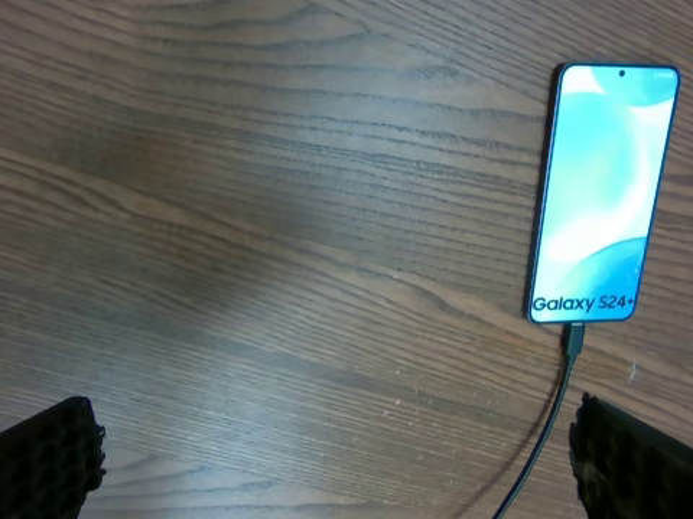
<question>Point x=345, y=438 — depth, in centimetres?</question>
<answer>31.4cm.</answer>
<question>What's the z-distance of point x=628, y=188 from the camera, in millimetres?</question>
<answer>293mm.</answer>
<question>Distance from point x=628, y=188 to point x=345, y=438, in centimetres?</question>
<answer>24.0cm.</answer>
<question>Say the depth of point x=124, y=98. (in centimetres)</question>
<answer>23.9cm.</answer>
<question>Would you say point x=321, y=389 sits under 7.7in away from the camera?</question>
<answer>No.</answer>
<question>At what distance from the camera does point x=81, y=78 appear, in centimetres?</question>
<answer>23.3cm.</answer>
